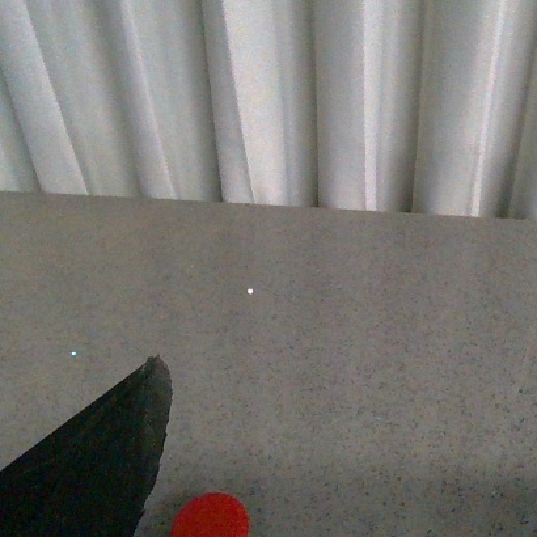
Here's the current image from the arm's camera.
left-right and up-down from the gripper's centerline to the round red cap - Left 6.7cm; down 16.5cm.
